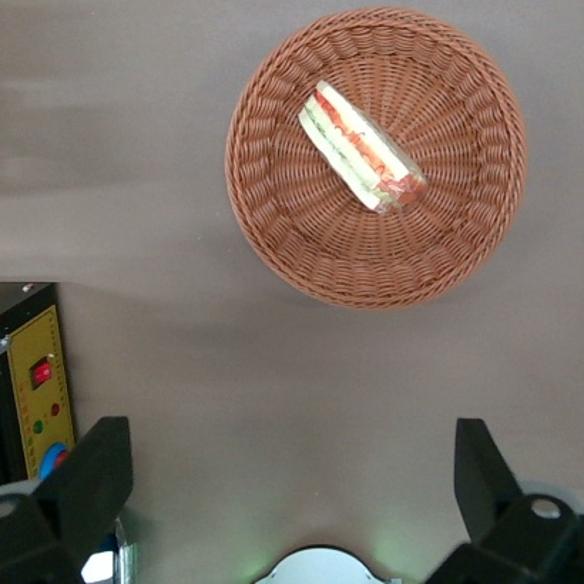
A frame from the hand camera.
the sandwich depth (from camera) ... 19.3 inches.
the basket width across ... 11.5 inches.
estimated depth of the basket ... 22.9 inches.
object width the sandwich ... 2.2 inches.
